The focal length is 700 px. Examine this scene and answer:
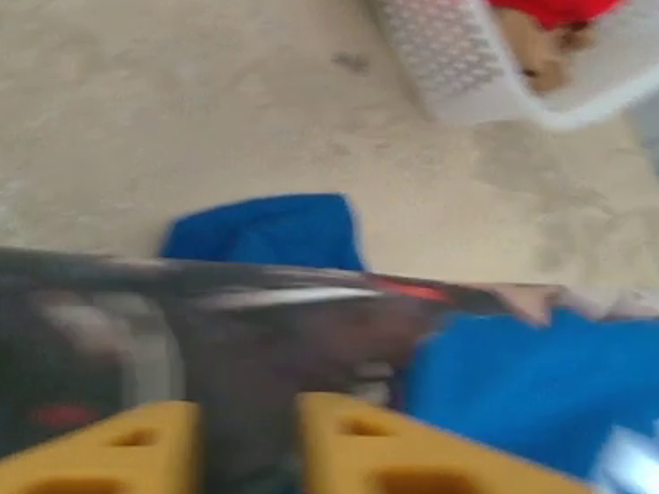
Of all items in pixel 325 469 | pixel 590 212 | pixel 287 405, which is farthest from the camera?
pixel 590 212

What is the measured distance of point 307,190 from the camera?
45.9cm

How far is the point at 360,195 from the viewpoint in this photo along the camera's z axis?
0.485 metres

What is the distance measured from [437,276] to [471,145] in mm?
119

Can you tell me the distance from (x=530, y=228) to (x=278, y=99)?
242 mm

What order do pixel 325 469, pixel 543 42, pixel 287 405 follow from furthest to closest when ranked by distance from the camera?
pixel 543 42, pixel 287 405, pixel 325 469

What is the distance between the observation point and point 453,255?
52.5 cm

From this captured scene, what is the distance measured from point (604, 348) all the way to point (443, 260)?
39.1 cm

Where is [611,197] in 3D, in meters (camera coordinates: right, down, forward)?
(0.249, -0.046, 0.657)

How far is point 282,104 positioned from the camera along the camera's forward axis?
0.462 meters

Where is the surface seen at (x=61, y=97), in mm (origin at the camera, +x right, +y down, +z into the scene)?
(-150, -83, 371)

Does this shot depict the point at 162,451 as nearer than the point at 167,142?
Yes

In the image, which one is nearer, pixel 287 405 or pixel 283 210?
pixel 287 405

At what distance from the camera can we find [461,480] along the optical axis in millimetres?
75

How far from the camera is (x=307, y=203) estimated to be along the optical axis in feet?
1.460

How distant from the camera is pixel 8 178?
0.345m

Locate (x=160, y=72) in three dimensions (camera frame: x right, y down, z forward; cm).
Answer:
(-10.3, -10.7, 41.2)

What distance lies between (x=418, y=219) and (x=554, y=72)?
0.164m

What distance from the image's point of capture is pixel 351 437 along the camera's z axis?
8.2 centimetres

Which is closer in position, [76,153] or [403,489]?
[403,489]

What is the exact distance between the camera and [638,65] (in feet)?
1.869

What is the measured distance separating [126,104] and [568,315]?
324mm

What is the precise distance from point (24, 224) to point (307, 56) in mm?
234
